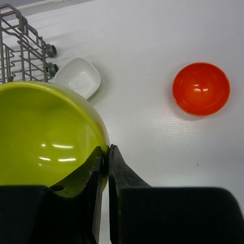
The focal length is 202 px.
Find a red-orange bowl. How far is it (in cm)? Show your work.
Position in the image: (200, 88)
Edges: (172, 89), (230, 89)
Size in the image = 230 − 172 = 58 px
Real size ≈ 11.4 cm
Distance = focal length × real size / size in the image = 202 × 11.4 / 58 = 39.7 cm
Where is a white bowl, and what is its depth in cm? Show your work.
Position in the image: (78, 76)
Edges: (62, 66), (98, 86)
Size in the image = √((98 − 62)² + (86 − 66)²) = 41 px
Real size ≈ 9.8 cm
Distance = focal length × real size / size in the image = 202 × 9.8 / 41 = 48.3 cm
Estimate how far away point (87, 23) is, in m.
0.523
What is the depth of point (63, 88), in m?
0.144
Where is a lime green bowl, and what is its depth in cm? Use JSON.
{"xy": [34, 135], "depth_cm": 19.4}
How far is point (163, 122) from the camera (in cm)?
47.0
